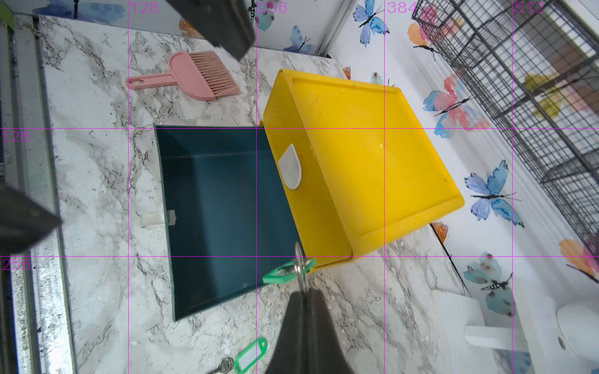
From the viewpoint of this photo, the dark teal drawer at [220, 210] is 27.3 centimetres away.
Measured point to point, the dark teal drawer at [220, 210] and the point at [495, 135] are 57.2 centimetres apart.
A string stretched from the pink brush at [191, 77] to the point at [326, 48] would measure 49.4 centimetres.
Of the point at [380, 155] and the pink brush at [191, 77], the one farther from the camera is the pink brush at [191, 77].
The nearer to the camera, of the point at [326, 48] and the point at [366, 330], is the point at [366, 330].
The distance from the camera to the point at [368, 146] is 22.9 centimetres.
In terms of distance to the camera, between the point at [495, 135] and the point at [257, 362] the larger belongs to the point at [495, 135].
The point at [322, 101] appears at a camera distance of 22.6 centimetres.
